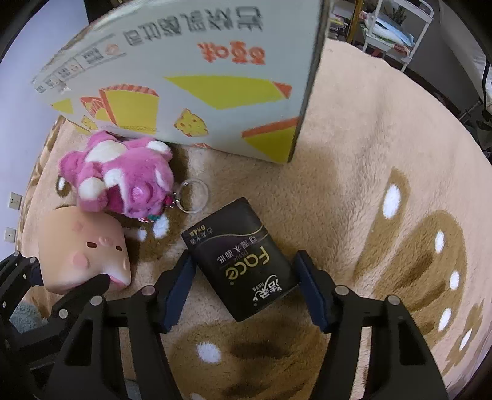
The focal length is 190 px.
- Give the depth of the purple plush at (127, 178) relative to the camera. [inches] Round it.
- ~4 in
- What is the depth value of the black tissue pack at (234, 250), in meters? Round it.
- ~0.10 m
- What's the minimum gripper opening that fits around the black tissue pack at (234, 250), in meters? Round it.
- ~0.04 m
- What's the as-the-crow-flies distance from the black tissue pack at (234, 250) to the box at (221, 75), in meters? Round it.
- ~0.09 m
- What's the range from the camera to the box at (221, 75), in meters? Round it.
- ~0.06 m
